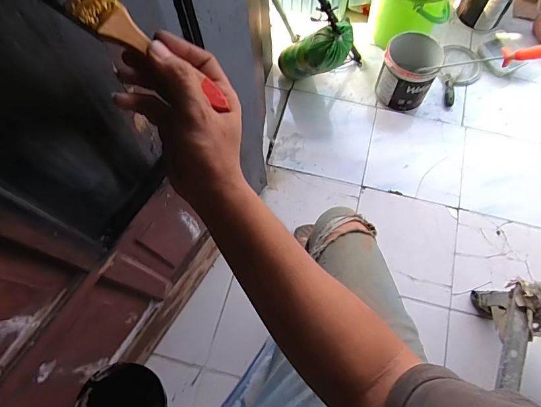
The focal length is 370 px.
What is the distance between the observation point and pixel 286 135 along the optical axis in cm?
119.3

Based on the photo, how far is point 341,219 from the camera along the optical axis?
22.02 inches

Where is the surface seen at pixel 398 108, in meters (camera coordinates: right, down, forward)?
(0.435, -0.319, 1.210)

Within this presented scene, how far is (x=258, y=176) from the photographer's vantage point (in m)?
0.973

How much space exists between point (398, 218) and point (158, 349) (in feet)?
2.390

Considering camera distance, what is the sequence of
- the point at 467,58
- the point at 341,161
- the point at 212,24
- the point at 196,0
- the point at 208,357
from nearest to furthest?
the point at 196,0
the point at 212,24
the point at 208,357
the point at 341,161
the point at 467,58

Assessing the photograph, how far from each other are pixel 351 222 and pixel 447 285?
57.8 cm

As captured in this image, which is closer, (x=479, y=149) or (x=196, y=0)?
(x=196, y=0)

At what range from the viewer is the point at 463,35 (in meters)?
1.382

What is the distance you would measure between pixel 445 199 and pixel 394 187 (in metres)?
0.149

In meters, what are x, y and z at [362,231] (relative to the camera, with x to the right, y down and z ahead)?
(0.140, 0.042, 0.545)

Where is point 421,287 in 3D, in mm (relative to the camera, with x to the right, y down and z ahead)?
(415, 229, 973)

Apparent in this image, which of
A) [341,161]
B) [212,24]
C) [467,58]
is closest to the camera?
[212,24]

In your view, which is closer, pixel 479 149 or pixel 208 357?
pixel 208 357

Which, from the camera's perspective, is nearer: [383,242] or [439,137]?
[383,242]

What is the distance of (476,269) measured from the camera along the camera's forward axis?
0.972m

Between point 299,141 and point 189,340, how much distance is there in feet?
2.179

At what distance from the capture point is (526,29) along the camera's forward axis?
1.560 meters

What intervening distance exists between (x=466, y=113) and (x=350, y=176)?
0.514 metres

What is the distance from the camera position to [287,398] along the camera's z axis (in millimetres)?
426

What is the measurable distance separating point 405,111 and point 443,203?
1.222ft

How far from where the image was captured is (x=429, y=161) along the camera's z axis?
1.109 metres

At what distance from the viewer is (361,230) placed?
544 mm
